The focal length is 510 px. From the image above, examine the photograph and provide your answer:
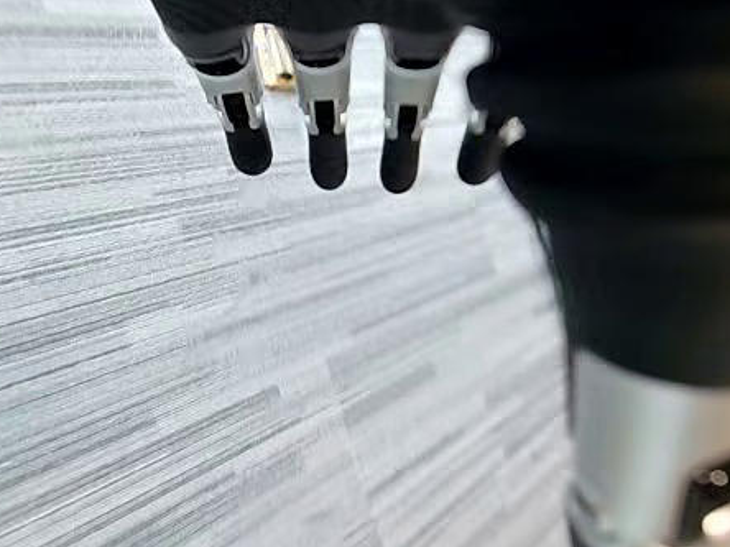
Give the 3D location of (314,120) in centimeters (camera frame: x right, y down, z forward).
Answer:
(-1.6, -4.8, 16.1)

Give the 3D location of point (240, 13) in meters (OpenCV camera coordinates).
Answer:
(-0.020, -0.043, 0.086)

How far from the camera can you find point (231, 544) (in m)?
0.62

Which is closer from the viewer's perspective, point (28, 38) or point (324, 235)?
point (28, 38)

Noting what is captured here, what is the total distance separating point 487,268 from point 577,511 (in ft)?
2.91

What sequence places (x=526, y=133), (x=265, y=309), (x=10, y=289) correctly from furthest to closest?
(x=265, y=309)
(x=10, y=289)
(x=526, y=133)

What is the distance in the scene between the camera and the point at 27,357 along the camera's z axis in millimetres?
532

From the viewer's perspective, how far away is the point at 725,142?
4.4cm

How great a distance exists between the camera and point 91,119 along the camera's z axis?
1.924ft

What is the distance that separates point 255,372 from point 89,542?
23.0 centimetres

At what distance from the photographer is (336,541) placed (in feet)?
2.27

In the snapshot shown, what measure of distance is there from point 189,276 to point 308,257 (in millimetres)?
160

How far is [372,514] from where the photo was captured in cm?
72.8

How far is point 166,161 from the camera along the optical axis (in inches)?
24.61

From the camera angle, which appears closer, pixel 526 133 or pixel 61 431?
pixel 526 133

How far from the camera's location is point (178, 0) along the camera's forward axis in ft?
0.28

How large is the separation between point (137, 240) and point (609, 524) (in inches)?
24.00

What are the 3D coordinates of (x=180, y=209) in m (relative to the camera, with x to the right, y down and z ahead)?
(-0.218, -0.076, 0.629)

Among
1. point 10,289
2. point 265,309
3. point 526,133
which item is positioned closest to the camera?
point 526,133

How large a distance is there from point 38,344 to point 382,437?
1.445 ft

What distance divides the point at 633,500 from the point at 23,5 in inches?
27.55

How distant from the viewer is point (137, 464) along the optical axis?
57.5cm

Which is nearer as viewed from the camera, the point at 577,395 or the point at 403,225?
the point at 577,395
